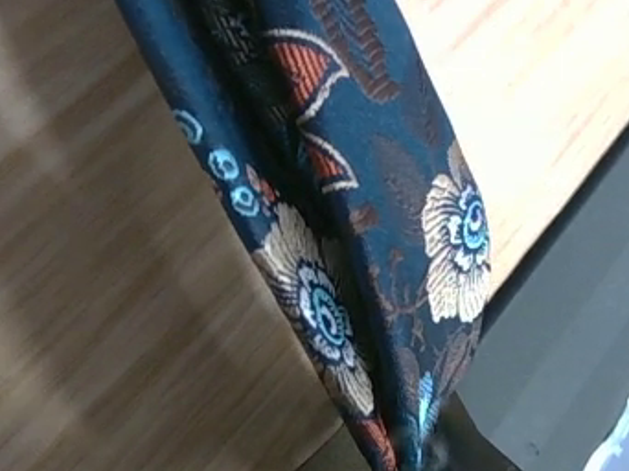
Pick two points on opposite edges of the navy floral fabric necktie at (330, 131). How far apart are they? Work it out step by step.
Real span: about 3.0 cm
Opposite edges: (213, 182), (432, 88)
Span in pixels = sqrt((432 - 213)^2 + (182 - 88)^2) = 238 px
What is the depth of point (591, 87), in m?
0.177
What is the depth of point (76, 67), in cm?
8.2
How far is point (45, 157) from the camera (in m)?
0.083
